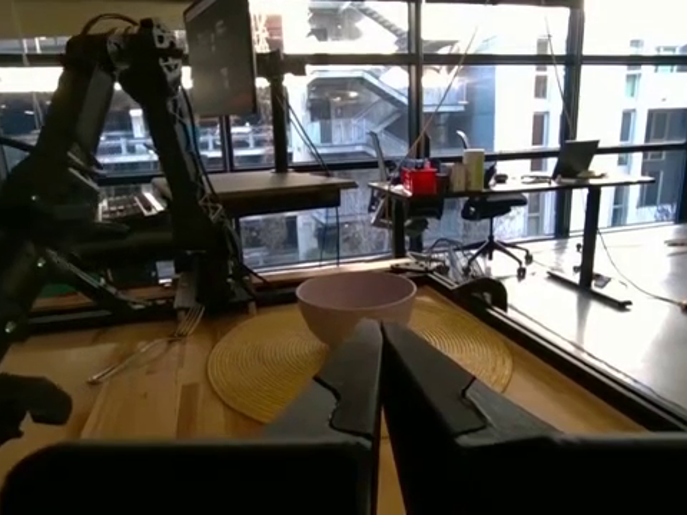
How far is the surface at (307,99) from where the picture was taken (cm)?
334.7 centimetres
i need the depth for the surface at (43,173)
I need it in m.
0.404 metres
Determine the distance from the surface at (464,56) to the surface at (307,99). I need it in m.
1.274 metres
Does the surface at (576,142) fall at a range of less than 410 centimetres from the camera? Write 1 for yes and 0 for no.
1
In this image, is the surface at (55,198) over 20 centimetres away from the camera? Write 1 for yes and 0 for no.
1
